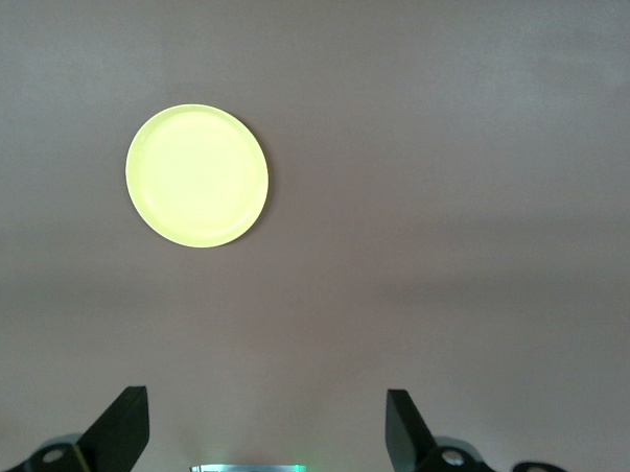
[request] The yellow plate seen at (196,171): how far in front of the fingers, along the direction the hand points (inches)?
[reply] about 15.5in
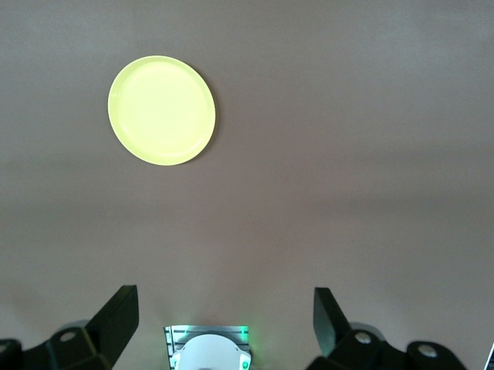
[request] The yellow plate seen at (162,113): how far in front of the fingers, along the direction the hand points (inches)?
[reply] about 15.2in
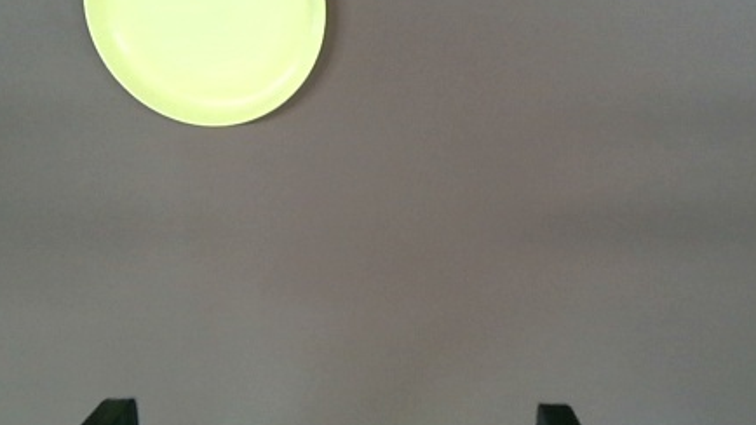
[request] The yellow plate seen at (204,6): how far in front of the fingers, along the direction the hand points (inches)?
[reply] about 15.2in
